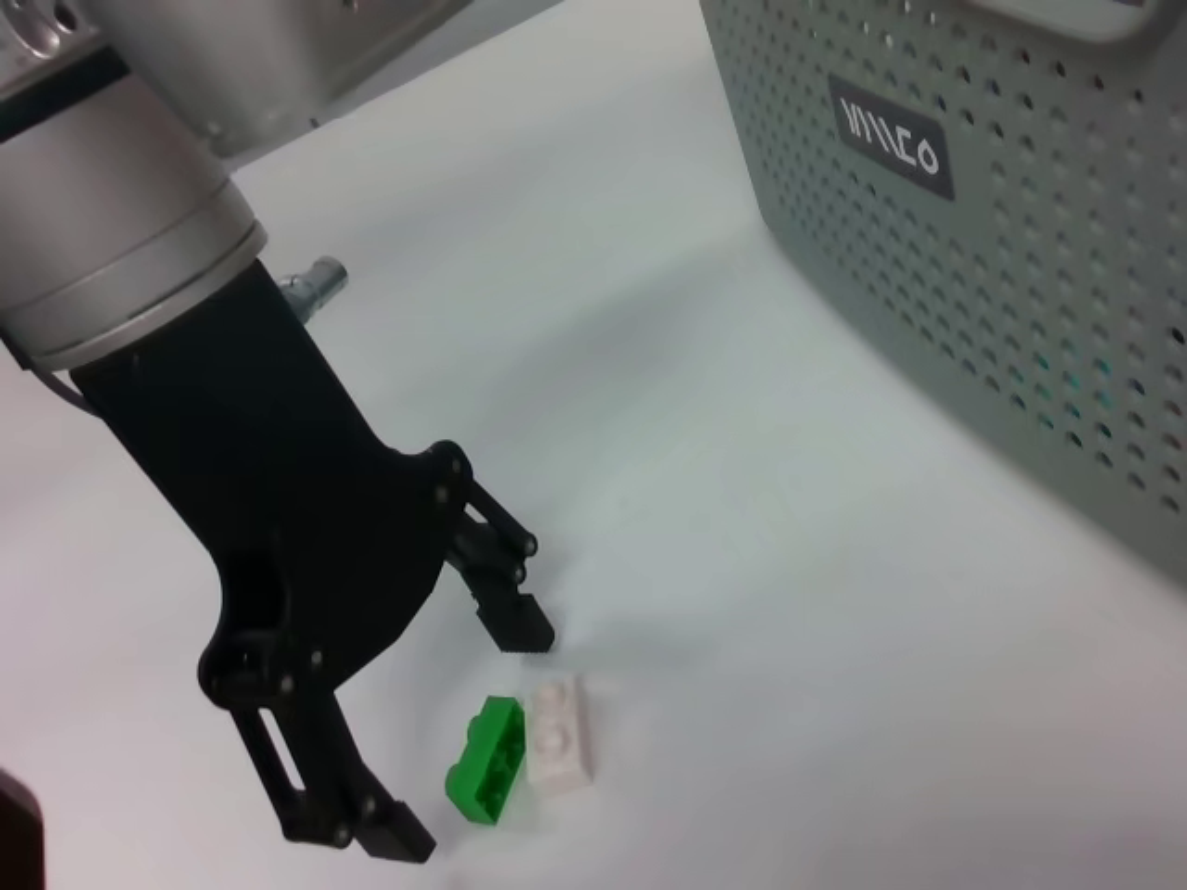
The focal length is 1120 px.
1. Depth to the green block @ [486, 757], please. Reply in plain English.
It's about 30.8 cm away.
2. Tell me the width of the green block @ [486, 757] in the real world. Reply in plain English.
I'd estimate 1.7 cm.
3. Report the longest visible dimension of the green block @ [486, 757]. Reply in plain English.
3.4 cm end to end.
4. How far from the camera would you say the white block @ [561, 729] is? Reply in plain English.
About 31.3 cm.
